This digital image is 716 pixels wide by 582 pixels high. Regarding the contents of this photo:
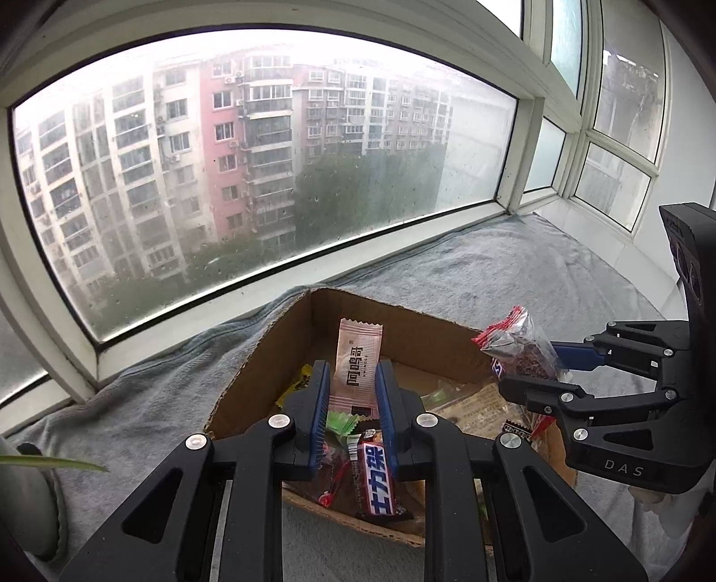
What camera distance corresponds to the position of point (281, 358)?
22.2cm

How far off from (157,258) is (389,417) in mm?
265

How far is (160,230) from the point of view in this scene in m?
0.212

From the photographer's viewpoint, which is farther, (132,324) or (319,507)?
(132,324)

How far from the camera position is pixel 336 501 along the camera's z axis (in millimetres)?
154

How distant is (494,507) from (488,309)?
0.318 m

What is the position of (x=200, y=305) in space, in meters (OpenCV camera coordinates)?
(-0.170, 0.009, 0.275)

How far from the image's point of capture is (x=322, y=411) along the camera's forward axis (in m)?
0.083

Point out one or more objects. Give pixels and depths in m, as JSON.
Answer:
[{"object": "chocolate bar", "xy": [378, 479], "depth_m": 0.149}, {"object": "pink-and-white sachet", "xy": [358, 363], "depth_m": 0.124}, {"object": "cardboard box", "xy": [269, 354], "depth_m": 0.206}, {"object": "grey blanket", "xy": [448, 273], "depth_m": 0.382}]

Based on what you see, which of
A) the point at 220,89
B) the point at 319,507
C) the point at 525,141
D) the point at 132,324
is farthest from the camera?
the point at 525,141

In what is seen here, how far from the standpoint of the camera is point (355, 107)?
0.262 m

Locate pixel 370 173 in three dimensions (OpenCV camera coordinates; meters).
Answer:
(0.023, -0.165, 0.338)

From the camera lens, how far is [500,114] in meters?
0.423

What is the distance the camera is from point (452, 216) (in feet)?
1.626

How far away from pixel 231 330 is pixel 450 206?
0.448 meters

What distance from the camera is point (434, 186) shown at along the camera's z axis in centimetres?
43.5

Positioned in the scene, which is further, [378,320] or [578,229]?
[578,229]

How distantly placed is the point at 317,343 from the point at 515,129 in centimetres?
63.5
